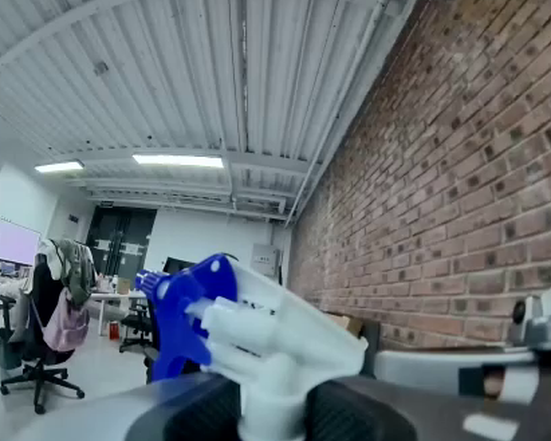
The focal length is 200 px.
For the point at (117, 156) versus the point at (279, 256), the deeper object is the point at (279, 256).
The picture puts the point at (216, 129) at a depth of 7.6 feet.
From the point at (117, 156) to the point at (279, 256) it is 10.2 feet.
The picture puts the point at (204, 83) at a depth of 5.7 feet.
